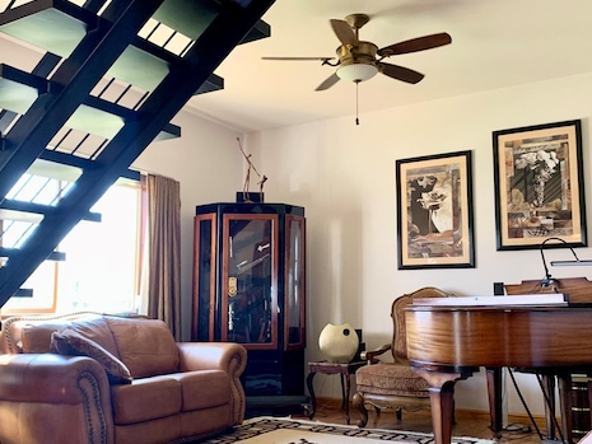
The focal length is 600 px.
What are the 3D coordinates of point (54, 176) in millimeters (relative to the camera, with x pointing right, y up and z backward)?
(-1170, 221, -2919)

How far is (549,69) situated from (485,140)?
78 cm

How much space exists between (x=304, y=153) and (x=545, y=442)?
11.8 feet

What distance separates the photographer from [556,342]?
270 cm

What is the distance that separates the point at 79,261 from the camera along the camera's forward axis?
4773 mm

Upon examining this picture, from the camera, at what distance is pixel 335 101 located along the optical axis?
18.3ft

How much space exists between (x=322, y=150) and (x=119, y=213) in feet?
7.11

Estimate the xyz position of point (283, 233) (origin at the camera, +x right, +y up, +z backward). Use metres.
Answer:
(-0.12, -0.11, -5.47)

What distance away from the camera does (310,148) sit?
629 cm

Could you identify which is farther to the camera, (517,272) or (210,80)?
(517,272)

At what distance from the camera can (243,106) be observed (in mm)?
5763

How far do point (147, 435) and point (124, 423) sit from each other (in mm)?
205

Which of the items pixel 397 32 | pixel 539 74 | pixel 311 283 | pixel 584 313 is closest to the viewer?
pixel 584 313

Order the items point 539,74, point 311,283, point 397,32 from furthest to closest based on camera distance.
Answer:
point 311,283 → point 539,74 → point 397,32

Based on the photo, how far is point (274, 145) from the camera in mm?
6526

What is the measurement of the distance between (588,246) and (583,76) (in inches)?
55.1

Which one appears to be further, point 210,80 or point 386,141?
point 386,141

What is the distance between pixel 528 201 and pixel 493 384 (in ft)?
5.33

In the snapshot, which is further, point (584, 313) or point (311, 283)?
point (311, 283)

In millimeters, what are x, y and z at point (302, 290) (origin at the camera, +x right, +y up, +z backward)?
(59, -639, -5576)

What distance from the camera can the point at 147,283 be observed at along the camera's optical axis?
5.15m

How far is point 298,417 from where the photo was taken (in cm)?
509

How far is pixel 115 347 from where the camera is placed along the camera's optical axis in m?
4.15
